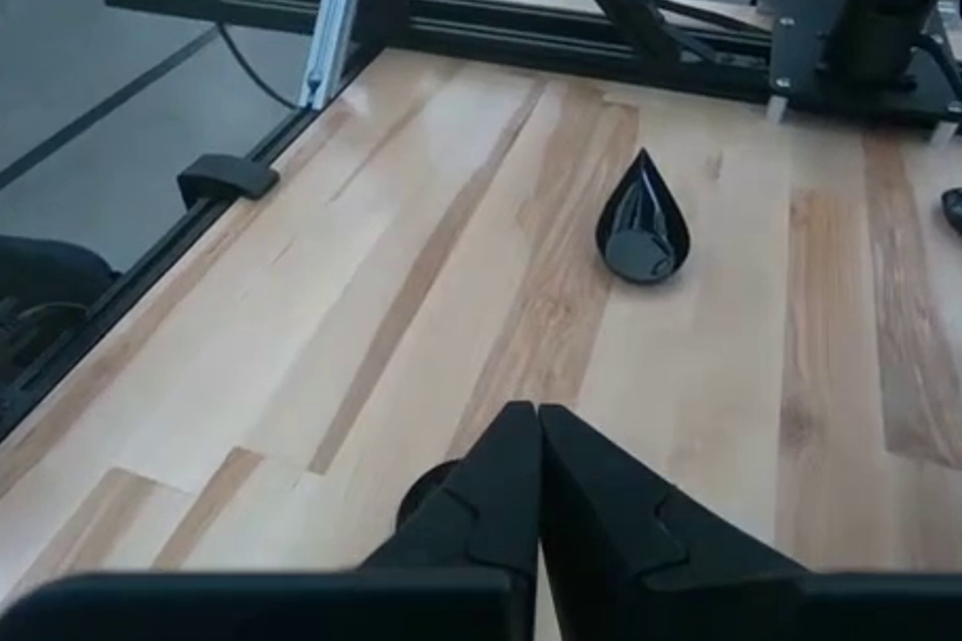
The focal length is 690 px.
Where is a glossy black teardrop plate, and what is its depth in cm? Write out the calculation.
Pixel: (642, 224)
Edges: (597, 246), (677, 202)
Size in pixels = √((677 - 597)² + (246 - 202)²) = 91 px
True size ≈ 5.2 cm
Distance from the camera = focal length · true size / size in pixels = 690 · 5.2 / 91 = 39.4 cm
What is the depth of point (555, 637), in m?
0.239
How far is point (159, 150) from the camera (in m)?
1.966
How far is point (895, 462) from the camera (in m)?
0.288
